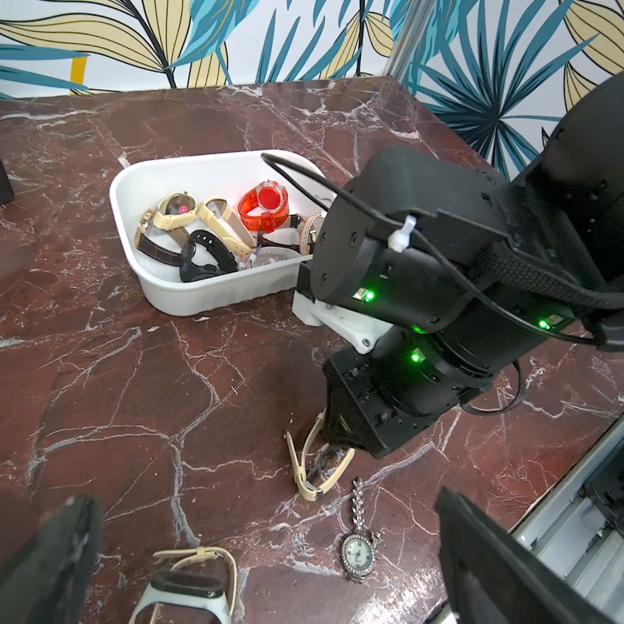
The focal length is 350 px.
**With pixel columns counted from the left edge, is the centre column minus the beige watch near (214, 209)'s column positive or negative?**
Positive.

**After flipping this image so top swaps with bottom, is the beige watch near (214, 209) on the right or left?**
Left.

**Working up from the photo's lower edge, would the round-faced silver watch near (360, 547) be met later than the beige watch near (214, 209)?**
No.

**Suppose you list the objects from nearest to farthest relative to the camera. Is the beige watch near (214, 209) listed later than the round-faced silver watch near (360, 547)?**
Yes.

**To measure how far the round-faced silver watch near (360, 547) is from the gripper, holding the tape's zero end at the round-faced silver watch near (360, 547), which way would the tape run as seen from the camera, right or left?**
Left.

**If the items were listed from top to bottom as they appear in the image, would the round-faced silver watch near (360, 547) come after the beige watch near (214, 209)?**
Yes.

